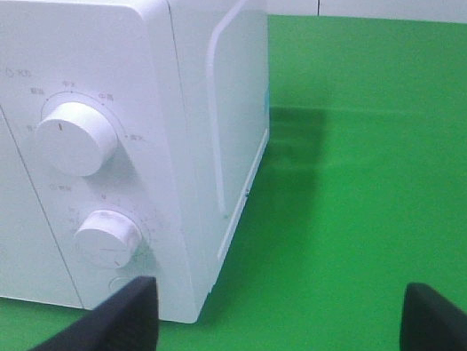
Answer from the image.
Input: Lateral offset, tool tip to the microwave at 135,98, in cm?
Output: 7.4 to the left
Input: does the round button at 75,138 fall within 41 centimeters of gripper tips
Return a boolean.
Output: true
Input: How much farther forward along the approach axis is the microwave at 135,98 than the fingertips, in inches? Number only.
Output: 5.2
